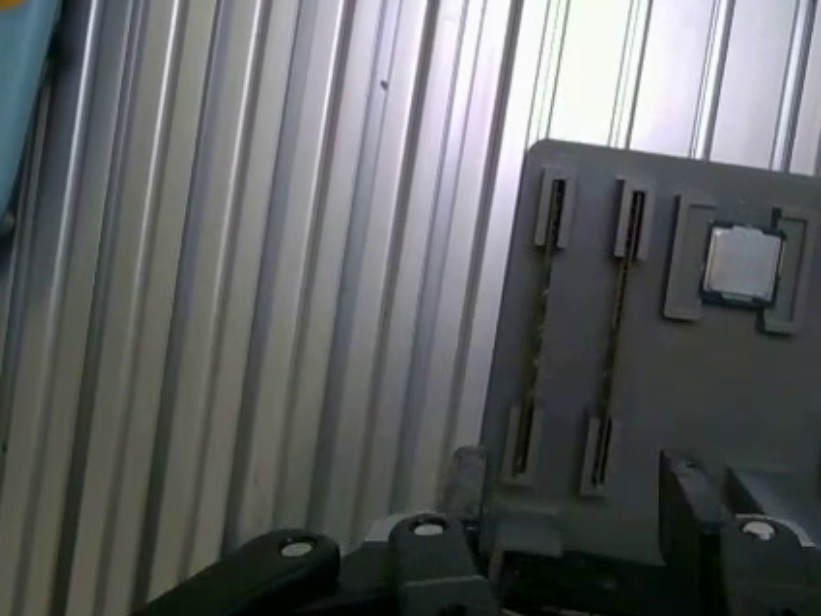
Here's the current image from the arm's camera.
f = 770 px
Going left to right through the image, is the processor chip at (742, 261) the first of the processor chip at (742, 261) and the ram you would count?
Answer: no
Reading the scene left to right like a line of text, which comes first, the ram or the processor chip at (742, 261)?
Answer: the ram
